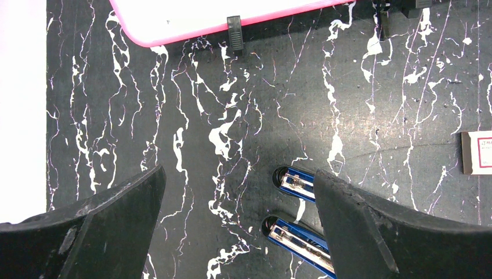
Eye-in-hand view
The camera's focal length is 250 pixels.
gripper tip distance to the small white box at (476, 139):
22.4 cm
